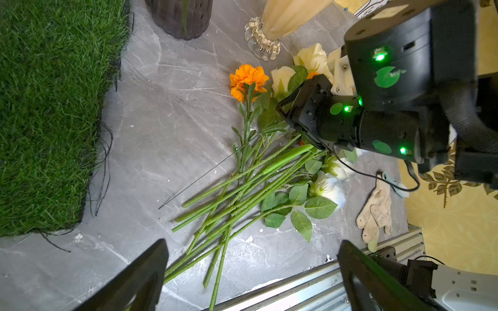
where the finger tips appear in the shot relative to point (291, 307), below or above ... above
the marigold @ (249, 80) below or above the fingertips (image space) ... above
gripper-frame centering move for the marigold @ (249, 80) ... left: 0.001 metres / up: 0.052 metres
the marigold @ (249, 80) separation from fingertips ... 0.274 metres
